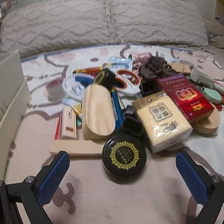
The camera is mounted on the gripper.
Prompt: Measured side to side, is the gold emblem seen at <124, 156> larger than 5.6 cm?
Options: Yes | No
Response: No

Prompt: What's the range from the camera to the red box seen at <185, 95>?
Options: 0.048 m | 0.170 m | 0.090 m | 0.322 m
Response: 0.170 m

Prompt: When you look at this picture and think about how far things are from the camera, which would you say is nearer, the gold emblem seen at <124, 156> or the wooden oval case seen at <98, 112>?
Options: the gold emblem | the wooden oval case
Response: the gold emblem

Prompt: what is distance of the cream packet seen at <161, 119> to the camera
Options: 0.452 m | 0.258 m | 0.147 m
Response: 0.147 m

